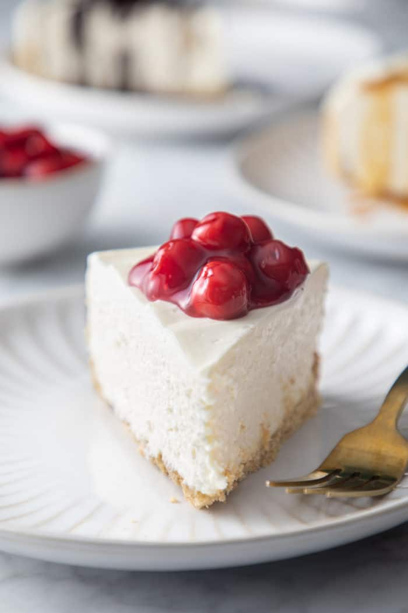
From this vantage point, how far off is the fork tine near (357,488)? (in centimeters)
About 39.2 cm
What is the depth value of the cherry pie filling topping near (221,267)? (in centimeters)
About 40.9 cm
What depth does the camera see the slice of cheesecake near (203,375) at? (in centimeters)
About 39.0 cm
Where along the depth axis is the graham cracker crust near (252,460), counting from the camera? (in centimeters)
About 42.1 cm
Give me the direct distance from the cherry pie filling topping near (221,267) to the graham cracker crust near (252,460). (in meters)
About 0.064 m
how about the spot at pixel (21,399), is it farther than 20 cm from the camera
Yep
